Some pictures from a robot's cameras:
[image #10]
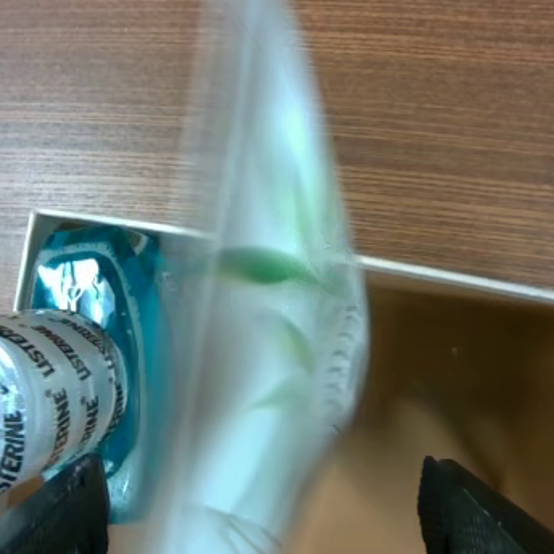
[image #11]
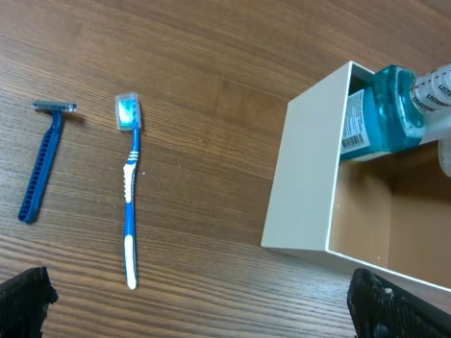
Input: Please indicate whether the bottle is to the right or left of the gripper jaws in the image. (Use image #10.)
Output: left
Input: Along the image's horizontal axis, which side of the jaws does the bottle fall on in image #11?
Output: right
